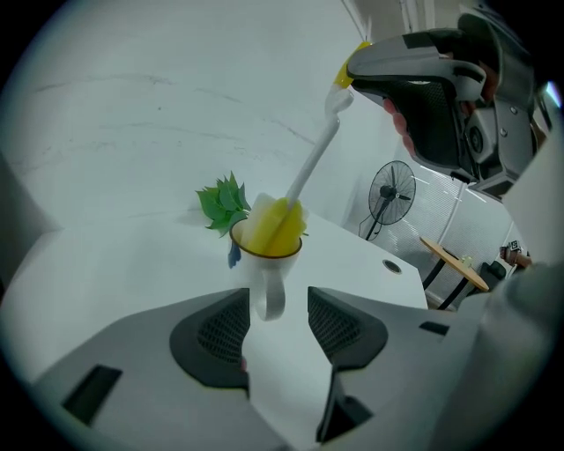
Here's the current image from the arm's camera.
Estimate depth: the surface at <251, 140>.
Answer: About 0.376 m.
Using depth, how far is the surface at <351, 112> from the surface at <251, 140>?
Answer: About 0.855 m.
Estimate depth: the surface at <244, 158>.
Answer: About 0.391 m.
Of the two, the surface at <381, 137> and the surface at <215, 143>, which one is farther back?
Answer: The surface at <381, 137>.
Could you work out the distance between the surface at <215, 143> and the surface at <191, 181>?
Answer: About 0.121 m.
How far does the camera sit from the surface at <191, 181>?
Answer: About 0.312 m.
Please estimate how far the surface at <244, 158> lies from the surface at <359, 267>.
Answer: About 0.460 m.
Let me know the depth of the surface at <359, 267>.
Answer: About 0.302 m.
